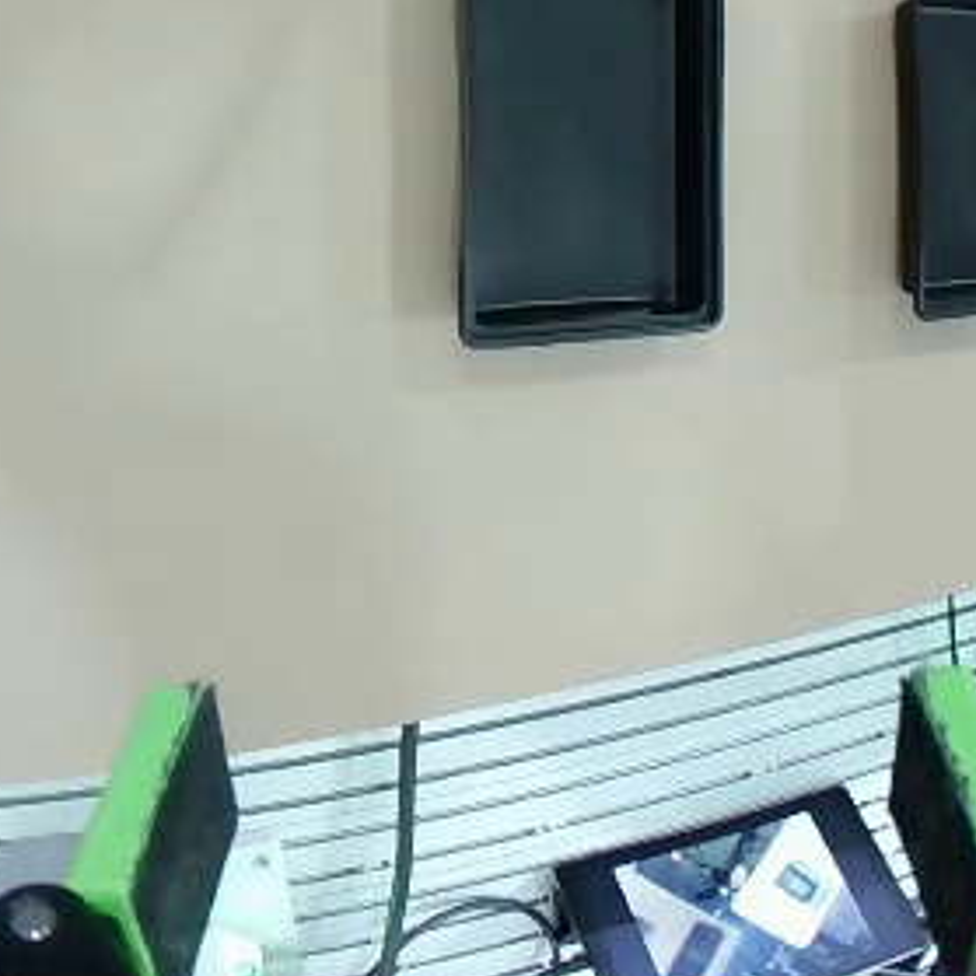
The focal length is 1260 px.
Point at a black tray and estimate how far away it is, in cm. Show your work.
Location: (585, 36)
Edge pixels: (463, 139), (718, 139)
Size in the image = 718 - 463 = 255 px
Physical size ≈ 12.7 cm
Depth = focal length * physical size / size in the image = 1260 * 12.7 / 255 = 62.8 cm
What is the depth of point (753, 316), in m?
0.671
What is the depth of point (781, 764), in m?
0.899
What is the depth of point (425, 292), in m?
0.594
